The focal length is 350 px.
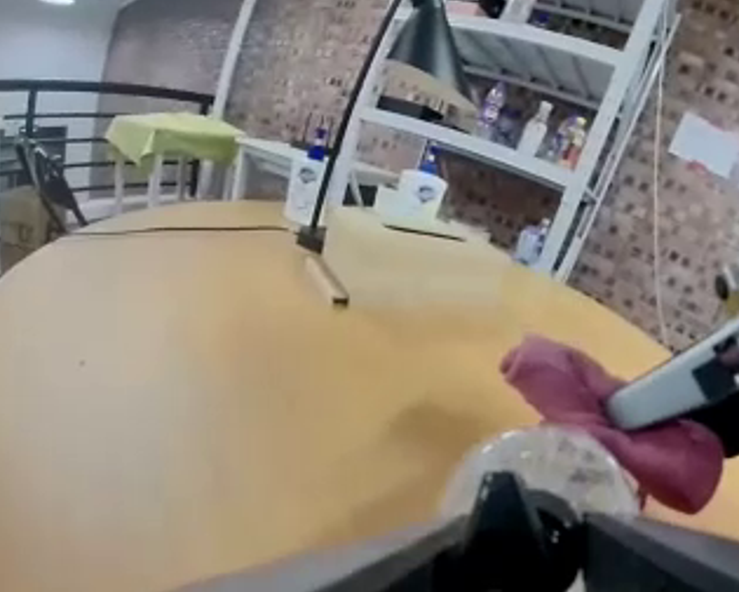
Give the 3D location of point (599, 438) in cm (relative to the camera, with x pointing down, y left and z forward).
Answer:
(7.9, -12.2, 15.5)

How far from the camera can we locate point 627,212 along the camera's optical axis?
1205mm

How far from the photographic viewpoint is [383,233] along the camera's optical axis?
415 millimetres

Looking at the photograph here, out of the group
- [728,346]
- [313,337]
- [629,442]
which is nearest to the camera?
[728,346]

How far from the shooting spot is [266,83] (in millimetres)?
2564

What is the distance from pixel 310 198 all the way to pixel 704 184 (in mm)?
1455

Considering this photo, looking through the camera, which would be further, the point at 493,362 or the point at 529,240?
the point at 529,240

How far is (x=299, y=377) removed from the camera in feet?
0.940

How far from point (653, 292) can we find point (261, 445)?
156.9 centimetres

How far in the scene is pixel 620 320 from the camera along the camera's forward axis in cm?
58.8

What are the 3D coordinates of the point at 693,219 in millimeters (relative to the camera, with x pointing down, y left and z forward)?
(-369, -1252, 1020)

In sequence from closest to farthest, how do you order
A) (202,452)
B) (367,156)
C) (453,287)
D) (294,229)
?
(202,452) → (453,287) → (294,229) → (367,156)

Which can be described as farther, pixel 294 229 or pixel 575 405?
pixel 294 229

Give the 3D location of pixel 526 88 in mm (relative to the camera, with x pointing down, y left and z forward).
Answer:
(-971, -627, 1403)

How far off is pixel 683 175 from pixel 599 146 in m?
0.634

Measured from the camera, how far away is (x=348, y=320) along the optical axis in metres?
0.381

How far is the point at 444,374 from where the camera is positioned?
12.53 inches

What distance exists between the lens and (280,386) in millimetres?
272

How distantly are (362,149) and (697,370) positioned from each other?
7.127 ft

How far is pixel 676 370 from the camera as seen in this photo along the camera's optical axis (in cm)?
12.9

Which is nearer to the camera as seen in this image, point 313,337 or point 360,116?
point 313,337

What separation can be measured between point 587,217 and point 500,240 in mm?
444

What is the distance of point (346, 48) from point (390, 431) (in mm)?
2437
